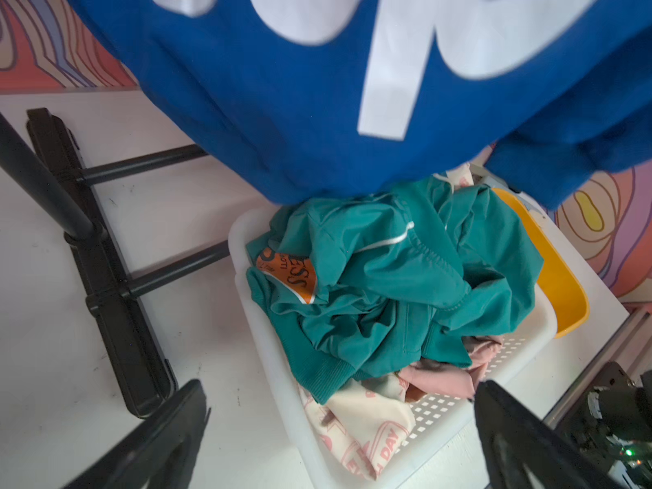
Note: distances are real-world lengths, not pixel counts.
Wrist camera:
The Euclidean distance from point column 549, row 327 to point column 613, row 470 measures 24 centimeters.
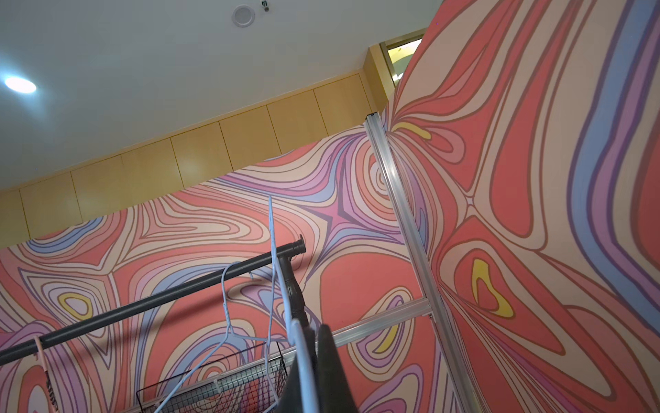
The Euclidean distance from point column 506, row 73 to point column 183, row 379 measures 84 centimeters.
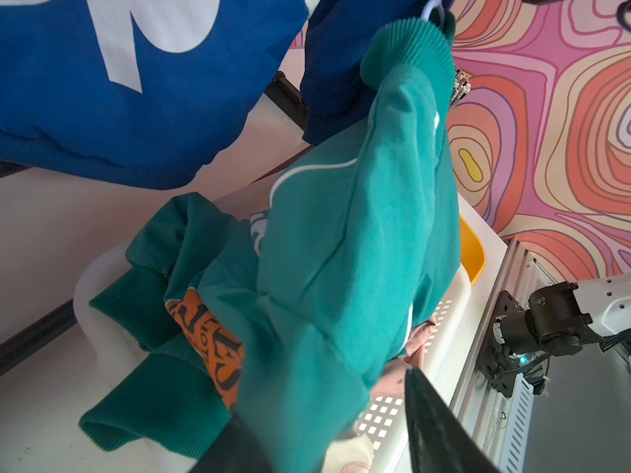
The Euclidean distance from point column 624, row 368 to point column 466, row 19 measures 84 centimeters.
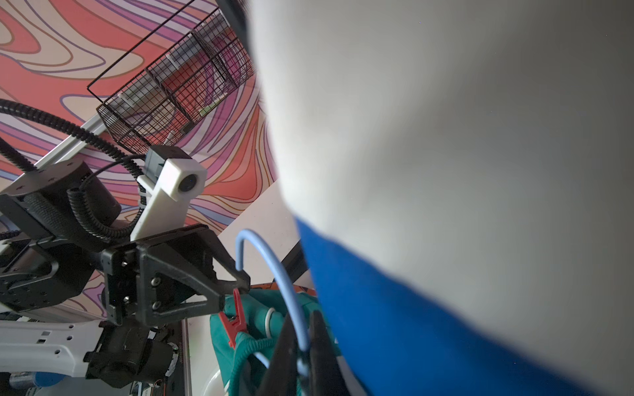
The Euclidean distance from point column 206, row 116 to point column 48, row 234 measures 47 centimeters.
